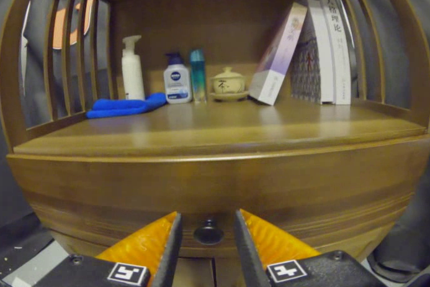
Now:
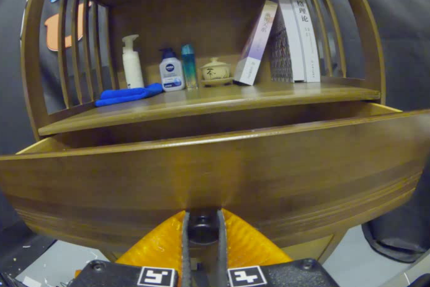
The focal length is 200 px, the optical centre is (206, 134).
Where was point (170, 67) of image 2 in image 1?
[176, 75]
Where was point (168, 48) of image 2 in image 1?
[175, 53]
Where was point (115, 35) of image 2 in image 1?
[116, 35]
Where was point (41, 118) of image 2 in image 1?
[17, 134]
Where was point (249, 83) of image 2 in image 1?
[270, 103]
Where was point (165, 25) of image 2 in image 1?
[174, 26]
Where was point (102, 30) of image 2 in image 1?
[101, 29]
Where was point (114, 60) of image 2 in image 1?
[113, 63]
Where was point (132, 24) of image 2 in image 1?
[135, 23]
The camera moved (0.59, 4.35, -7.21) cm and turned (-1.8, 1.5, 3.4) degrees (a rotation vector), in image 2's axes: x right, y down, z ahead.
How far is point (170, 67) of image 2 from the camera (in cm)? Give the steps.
Match in image 1: (176, 75)
Lens distortion: too large to triangulate
Estimated depth ≈ 51.1 cm
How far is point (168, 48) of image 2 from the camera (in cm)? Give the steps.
Match in image 1: (175, 53)
Lens distortion: too large to triangulate
Estimated depth ≈ 50.1 cm
